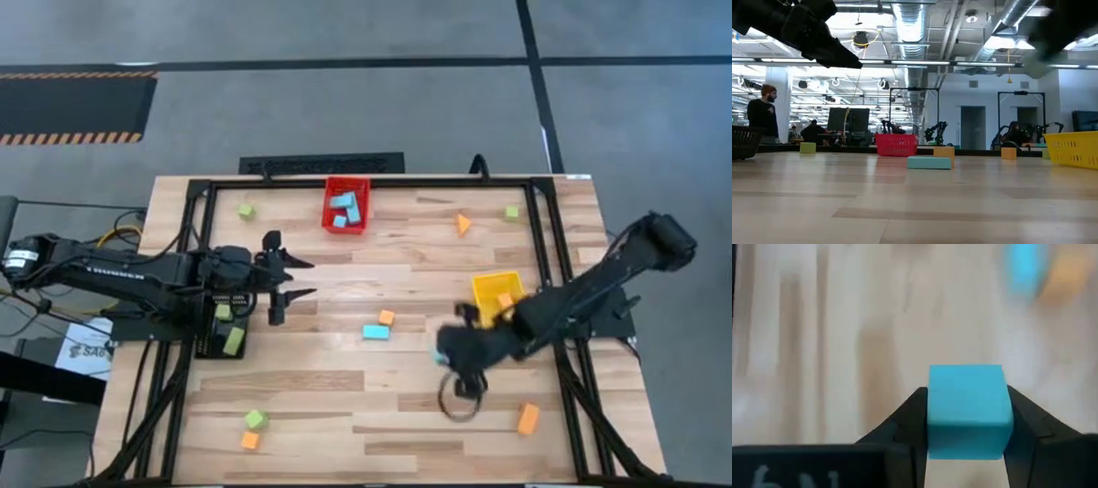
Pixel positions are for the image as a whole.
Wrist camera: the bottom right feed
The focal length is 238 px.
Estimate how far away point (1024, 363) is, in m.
0.220
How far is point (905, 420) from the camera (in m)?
0.072
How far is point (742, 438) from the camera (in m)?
0.231
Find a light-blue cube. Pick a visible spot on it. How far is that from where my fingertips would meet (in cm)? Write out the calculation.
Where the fingertips would meet: pixel (957, 398), depth ~ 10.9 cm
Light-blue cube: pixel (969, 407), depth ~ 7.9 cm
Forward = object depth - fingertip depth = 7.9 - 10.9 = -3.0 cm
Right of the fingertips ~ 0.1 cm
Down from the fingertips ~ -0.2 cm
Straight-line distance = sqrt(forward**2 + right**2 + down**2) = sqrt((-3.0)**2 + 0.1**2 + (-0.2)**2) = 3.0 cm
